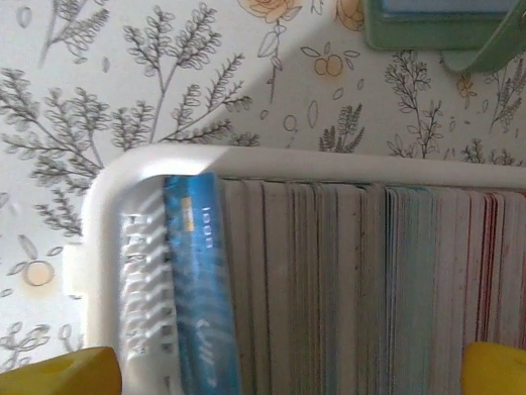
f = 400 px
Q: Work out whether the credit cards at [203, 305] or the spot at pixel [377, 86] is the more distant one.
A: The spot at pixel [377, 86].
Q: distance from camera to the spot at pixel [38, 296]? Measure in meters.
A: 0.143 m.
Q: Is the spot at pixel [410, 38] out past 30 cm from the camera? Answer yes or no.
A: No.
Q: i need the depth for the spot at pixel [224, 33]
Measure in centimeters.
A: 15.5 cm.
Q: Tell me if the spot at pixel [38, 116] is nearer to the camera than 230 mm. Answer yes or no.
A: Yes.
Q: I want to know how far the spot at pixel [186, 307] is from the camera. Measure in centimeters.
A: 13.1 cm.
